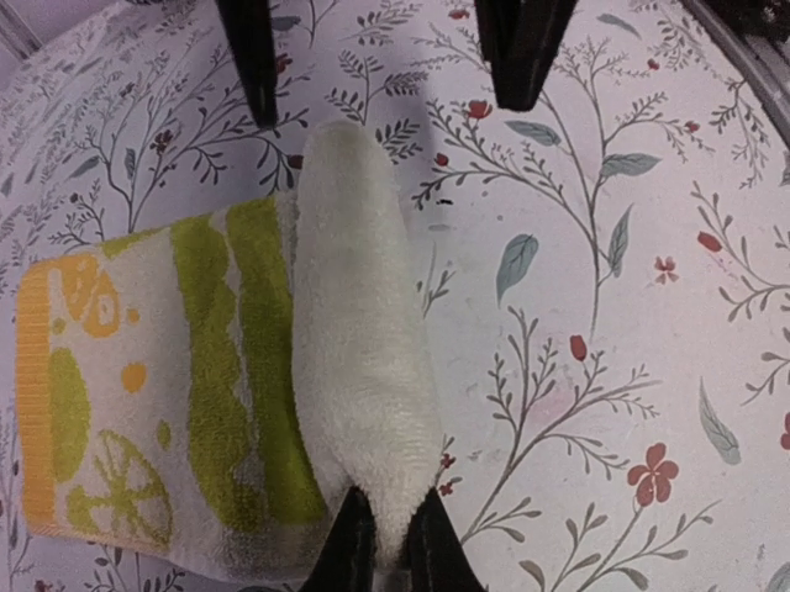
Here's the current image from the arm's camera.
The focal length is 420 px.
What gripper opening do I need for the thick pale roll? Give it in inches. Answer: 1.3 inches
Could you estimate how far the thick pale roll is from the camera? Give it in inches. Answer: 3.5 inches
